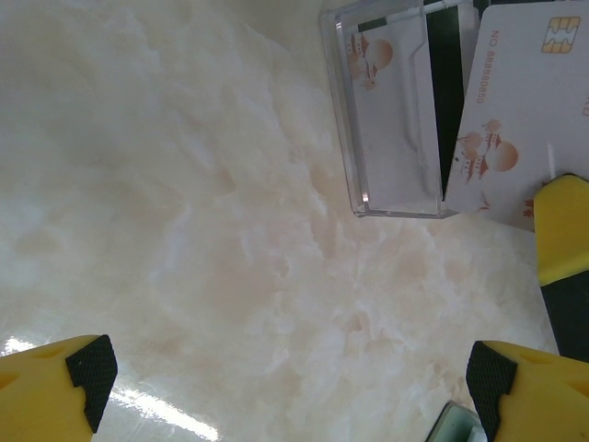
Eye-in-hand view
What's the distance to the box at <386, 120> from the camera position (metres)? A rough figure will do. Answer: About 0.18 m
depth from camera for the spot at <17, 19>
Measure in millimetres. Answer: About 123 mm
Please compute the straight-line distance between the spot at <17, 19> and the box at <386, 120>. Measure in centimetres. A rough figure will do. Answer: About 15 cm
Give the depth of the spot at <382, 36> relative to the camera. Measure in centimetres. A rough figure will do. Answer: About 17 cm
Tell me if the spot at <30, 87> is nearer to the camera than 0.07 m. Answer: Nope
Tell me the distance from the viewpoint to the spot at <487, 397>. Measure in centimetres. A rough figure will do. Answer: About 9 cm
